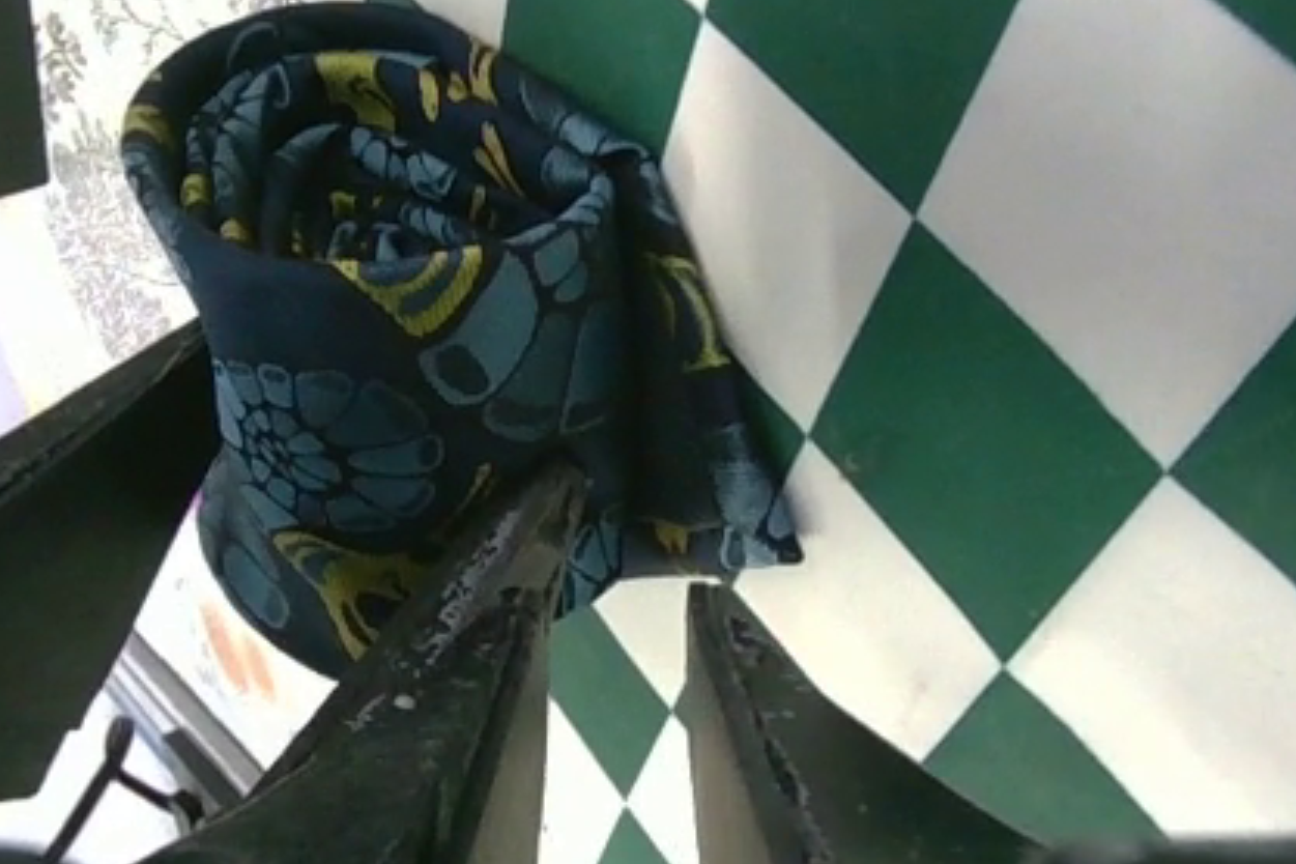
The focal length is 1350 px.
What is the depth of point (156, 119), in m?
0.18
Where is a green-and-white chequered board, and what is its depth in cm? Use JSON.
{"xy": [1263, 57], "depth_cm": 10.5}
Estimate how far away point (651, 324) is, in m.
0.18
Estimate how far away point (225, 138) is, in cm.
18.7
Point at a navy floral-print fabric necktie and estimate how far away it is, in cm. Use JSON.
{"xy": [383, 135], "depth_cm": 19.9}
